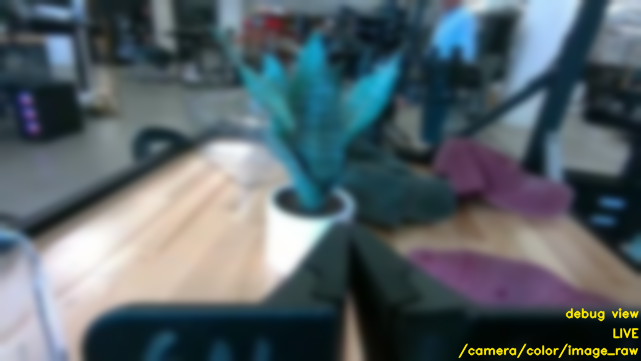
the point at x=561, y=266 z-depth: 44cm
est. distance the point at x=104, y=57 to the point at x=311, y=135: 449cm
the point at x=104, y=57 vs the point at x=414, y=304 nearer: the point at x=414, y=304
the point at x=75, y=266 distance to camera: 33cm
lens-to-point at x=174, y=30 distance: 415cm
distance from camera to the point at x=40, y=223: 38cm
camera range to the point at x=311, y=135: 31cm
